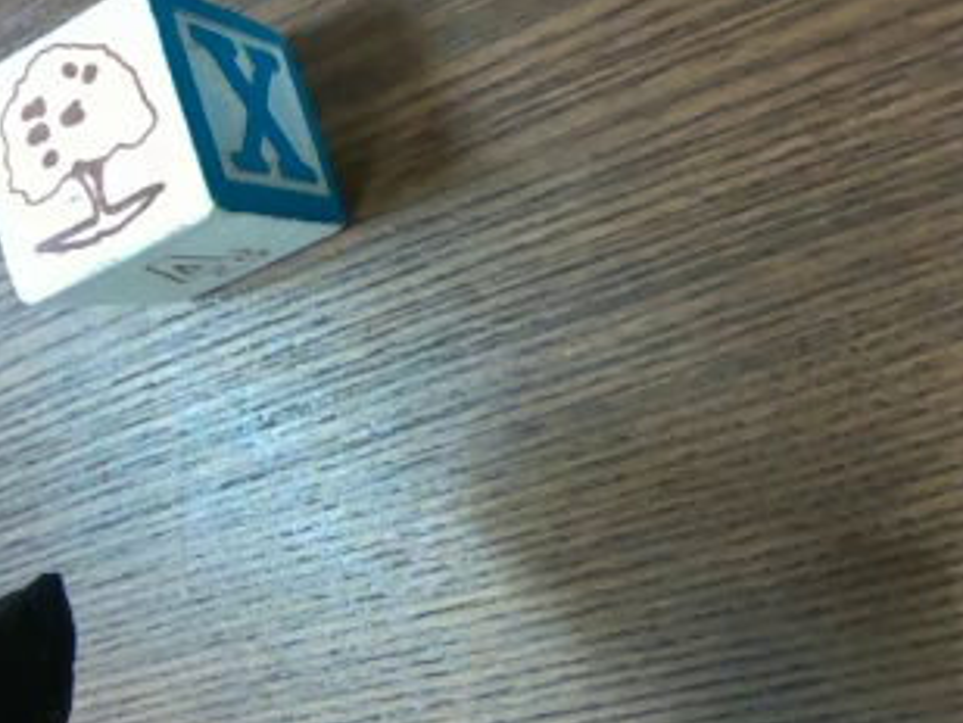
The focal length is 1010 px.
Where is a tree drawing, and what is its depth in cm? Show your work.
Location: (76, 113)
Endpoints: (67, 46), (93, 244)
Span in the image = sqrt((93 - 67)^2 + (244 - 46)^2) = 200 px
Physical span: about 2.4 cm
Depth = focal length * physical span / span in the image = 1010 * 2.4 / 200 = 12.1 cm
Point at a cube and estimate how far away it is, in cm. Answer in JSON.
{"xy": [144, 135], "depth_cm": 11.5}
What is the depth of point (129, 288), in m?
0.13
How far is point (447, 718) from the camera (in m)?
0.14
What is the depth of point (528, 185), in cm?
13.3
